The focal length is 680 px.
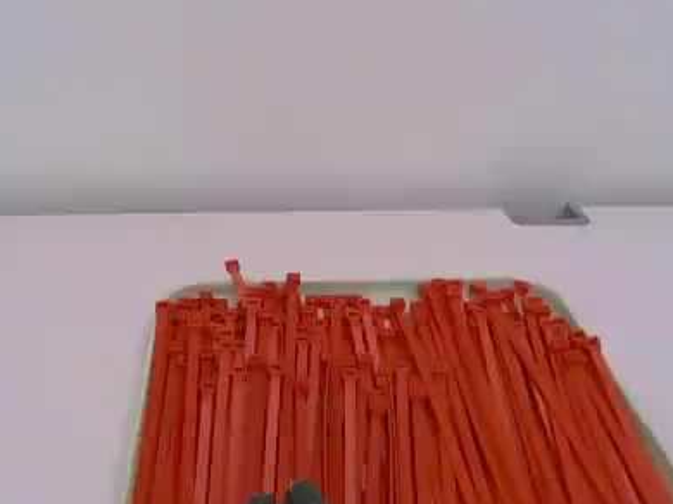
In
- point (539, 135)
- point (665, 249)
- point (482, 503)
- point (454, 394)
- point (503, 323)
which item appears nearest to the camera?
point (482, 503)

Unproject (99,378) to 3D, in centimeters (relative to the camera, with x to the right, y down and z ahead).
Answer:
(-13.5, 7.2, 37.2)

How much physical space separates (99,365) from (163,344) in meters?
0.039

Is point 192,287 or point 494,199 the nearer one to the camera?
point 192,287

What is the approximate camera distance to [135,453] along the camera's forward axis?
32.4 centimetres

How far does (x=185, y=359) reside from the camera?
375mm

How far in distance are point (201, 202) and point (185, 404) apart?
0.265 metres

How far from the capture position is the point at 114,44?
50.4 cm

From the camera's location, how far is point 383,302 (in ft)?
1.469

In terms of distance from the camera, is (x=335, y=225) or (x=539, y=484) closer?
(x=539, y=484)

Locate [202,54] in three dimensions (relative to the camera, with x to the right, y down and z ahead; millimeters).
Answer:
(-103, -152, 516)

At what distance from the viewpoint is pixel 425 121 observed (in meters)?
0.566

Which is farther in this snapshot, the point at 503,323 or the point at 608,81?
the point at 608,81

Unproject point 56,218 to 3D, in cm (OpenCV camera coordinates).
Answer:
(-22.9, -2.8, 53.5)

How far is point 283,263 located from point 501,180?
0.728 ft

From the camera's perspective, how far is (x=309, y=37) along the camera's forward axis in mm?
521

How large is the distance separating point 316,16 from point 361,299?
0.729 ft

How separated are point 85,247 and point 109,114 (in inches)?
4.40

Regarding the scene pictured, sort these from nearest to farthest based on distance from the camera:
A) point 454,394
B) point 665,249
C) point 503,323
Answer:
point 454,394, point 503,323, point 665,249

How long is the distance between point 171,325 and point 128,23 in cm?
24.2

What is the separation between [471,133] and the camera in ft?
1.893

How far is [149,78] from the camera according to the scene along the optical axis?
0.519m

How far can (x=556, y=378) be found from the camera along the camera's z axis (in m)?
0.384
